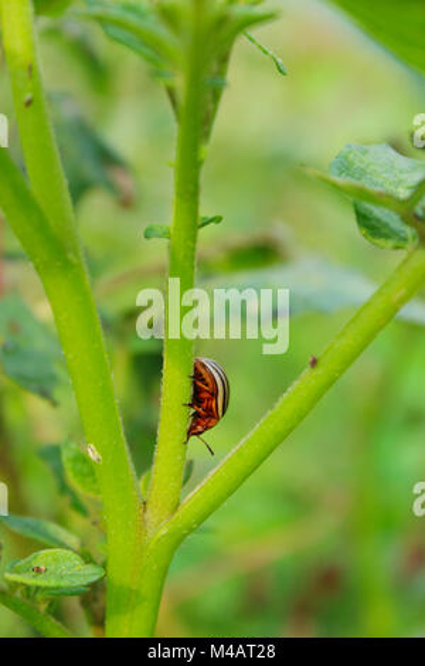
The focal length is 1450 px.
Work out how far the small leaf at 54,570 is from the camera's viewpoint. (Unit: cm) 16.3 cm
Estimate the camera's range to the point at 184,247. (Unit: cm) 15.9 cm
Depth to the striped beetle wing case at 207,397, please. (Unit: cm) 18.3 cm
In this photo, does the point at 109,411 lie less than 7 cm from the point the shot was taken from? nope
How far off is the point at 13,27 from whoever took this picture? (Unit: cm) 16.0 cm
